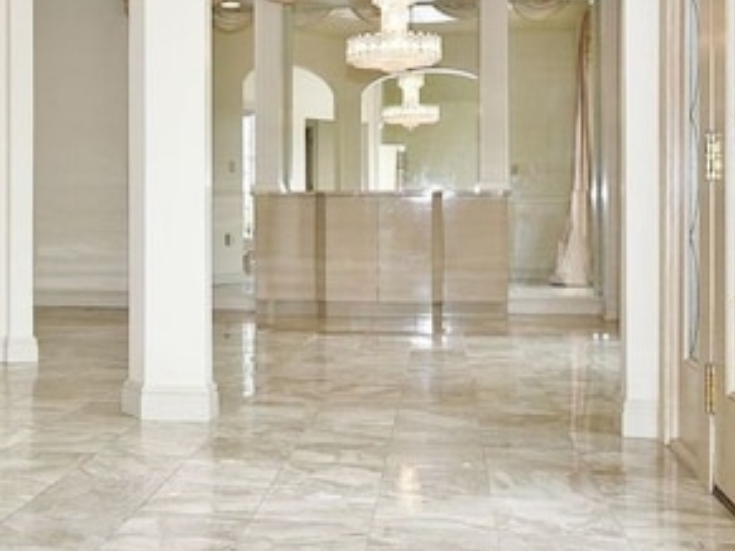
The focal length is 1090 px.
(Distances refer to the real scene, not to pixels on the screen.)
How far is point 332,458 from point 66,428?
1.16 m

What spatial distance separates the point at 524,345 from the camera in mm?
7284

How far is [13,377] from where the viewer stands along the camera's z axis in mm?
5579

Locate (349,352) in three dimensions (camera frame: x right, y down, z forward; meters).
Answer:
(-0.12, 0.47, 6.85)

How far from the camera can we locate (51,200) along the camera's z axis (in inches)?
387

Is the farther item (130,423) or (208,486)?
(130,423)

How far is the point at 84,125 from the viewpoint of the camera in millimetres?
9670

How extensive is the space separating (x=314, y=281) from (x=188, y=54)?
4959 millimetres

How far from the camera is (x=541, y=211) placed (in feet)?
38.9

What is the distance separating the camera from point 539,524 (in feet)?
10.3

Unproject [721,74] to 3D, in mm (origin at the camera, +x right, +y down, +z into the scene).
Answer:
(1052, -603, 3328)

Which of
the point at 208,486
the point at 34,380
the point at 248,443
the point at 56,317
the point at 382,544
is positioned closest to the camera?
the point at 382,544

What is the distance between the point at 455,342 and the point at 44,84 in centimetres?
474

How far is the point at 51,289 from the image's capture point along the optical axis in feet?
32.3

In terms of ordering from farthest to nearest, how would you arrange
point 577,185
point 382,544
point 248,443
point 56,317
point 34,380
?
point 577,185 > point 56,317 > point 34,380 > point 248,443 > point 382,544

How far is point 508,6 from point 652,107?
5692mm

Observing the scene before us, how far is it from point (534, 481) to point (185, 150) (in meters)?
1.98

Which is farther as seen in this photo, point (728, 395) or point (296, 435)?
point (296, 435)

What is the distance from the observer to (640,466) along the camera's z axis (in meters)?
3.85

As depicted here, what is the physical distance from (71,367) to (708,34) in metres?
3.91

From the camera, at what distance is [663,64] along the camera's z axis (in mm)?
4160

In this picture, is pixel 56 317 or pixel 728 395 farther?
pixel 56 317

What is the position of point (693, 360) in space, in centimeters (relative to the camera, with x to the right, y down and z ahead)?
(109, 28, 382)
